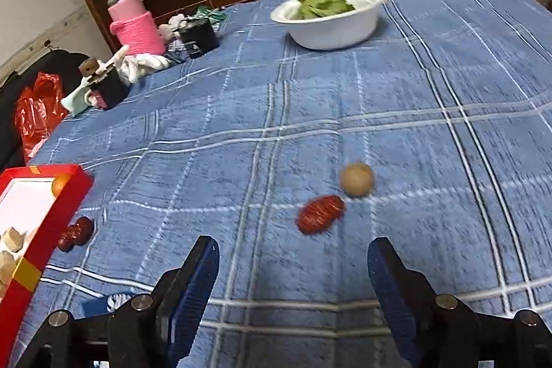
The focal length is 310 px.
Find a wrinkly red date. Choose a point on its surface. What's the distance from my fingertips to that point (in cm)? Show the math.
Where the fingertips would meet: at (293, 247), depth: about 12.9 cm
Wrinkly red date: at (322, 210), depth: about 17.4 cm
Ahead = object depth - fingertip depth = 17.4 - 12.9 = 4.5 cm
Right of the fingertips: about 1.7 cm
Down from the fingertips: about -0.9 cm
Distance = sqrt(ahead^2 + right^2 + down^2) = sqrt(4.5^2 + 1.7^2 + (-0.9)^2) = 4.9 cm
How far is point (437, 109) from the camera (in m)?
0.227
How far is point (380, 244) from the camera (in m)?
0.102
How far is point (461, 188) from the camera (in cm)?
17.0
